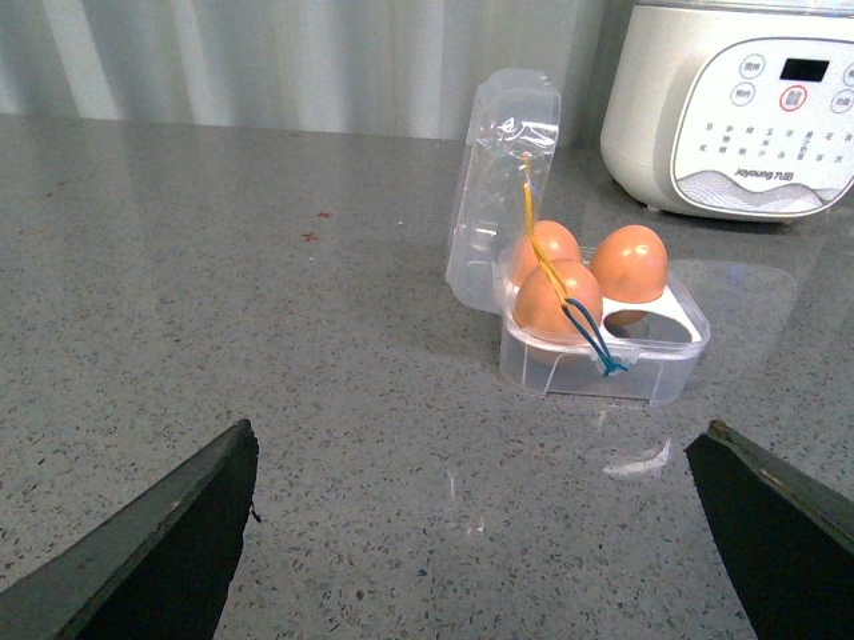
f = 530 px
Projected onto the approach axis, the distance from the fingertips to the appliance comes to 36.2 cm.
The side offset from the fingertips to the box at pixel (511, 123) works out to 2.7 cm right.
Laterally, the appliance lies away from the gripper tips by 22.9 cm right.
In tool coordinates, the vertical delta from the gripper's pointing axis to the box is 3.3 cm up.
The axial distance from the jaws to the box is 15.7 cm.
